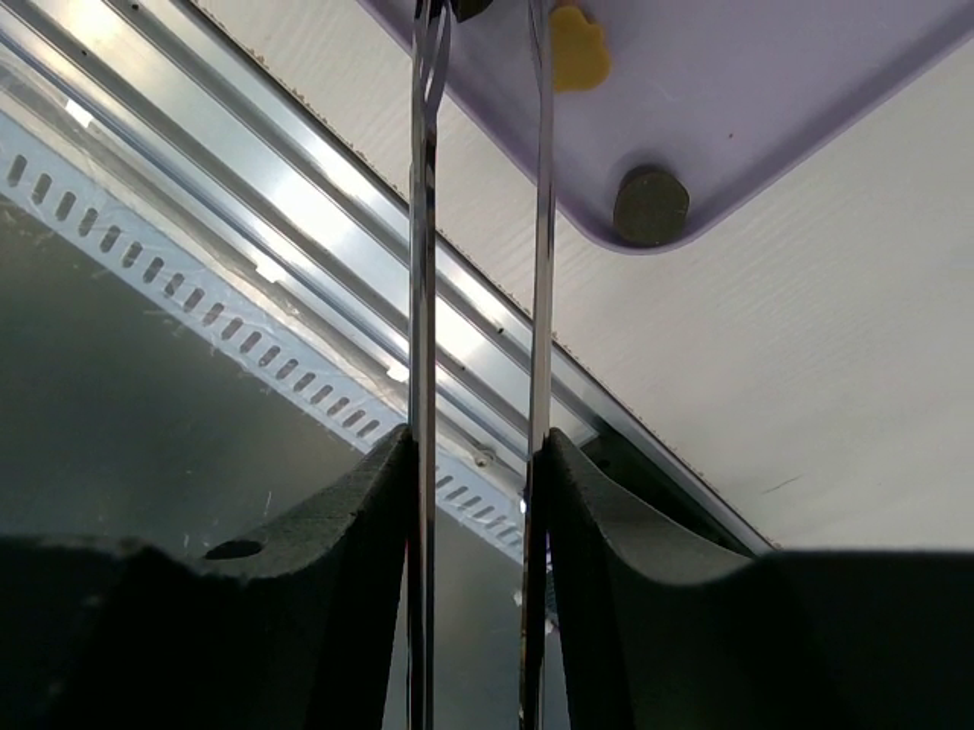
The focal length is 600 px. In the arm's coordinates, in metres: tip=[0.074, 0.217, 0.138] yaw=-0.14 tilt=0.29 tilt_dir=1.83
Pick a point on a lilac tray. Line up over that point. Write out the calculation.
Lilac tray: at (722, 92)
Where the gripper would land: (518, 236)
Offset right in the image ≈ 0.070 m
Offset up in the image ≈ 0.060 m
Image right, in the arm's axes = (cos(yaw), sin(yaw)) = (cos(-0.14), sin(-0.14)) = (0.990, -0.140)
Image up, in the arm's axes = (-sin(yaw), cos(yaw)) = (0.140, 0.990)
Move = offset right · image right + offset up · image up = 0.070 · (0.990, -0.140) + 0.060 · (0.140, 0.990) = (0.078, 0.050) m
New position = tip + move = (0.074, 0.217) + (0.078, 0.050) = (0.152, 0.267) m
Length of the move = √(0.078² + 0.050²) = 0.093 m
Lined up before the move (within 0.02 m)? 0.093 ≥ 0.02, so no
